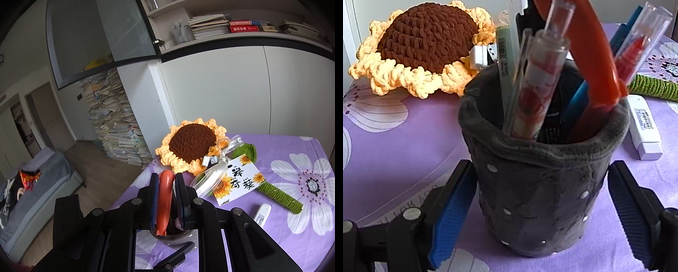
### When you look at this photo, can you tell me which of the two, the dark grey felt pen holder located at 543,180 or the white eraser-like stick located at 644,123, is positioned farther away from the camera that took it?
the white eraser-like stick

### Judging by depth only, is the point at 372,201 nearer to the viewer than the point at 647,40? True or false?
false

### Range to the point at 582,59?
3.0 inches

### Which is farther out, the point at 371,235 or the point at 571,126?
the point at 571,126

